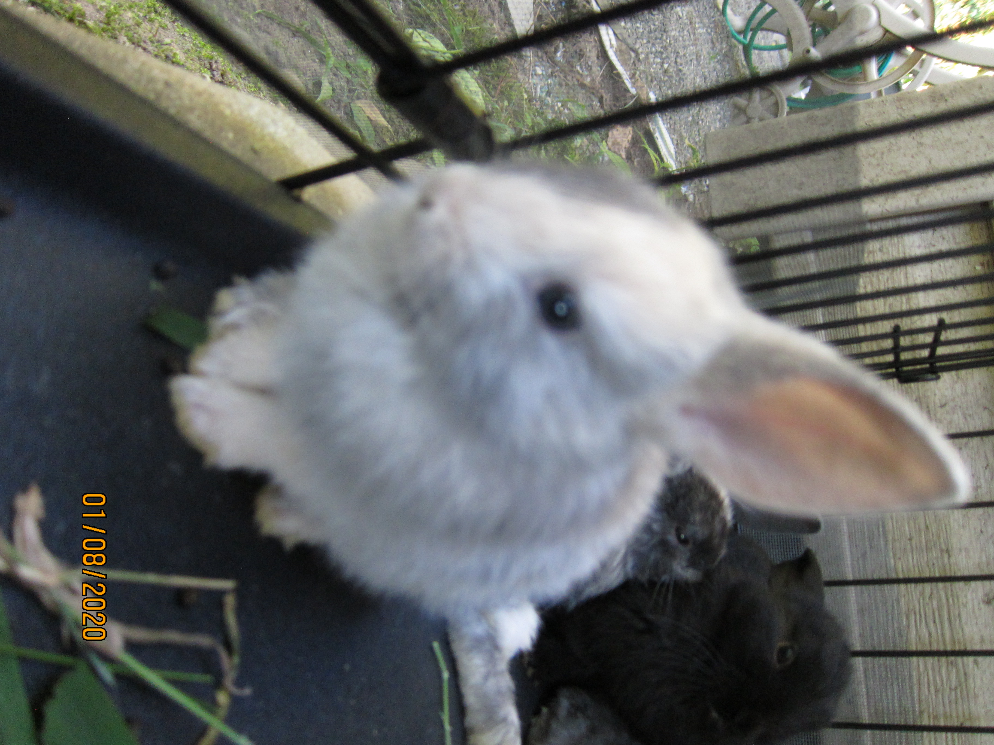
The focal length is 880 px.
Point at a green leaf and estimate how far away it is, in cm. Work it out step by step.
Pixel: (177, 327)
Endpoints: (146, 316), (206, 338)
Apparent size = √((206 - 146)² + (338 - 316)²) = 64 px
Real size ≈ 2.2 cm
Depth = focal length · real size / apparent size = 880 · 2.2 / 64 = 30.3 cm
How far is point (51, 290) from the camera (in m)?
0.277
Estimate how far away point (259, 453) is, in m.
0.292
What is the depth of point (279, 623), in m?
0.318
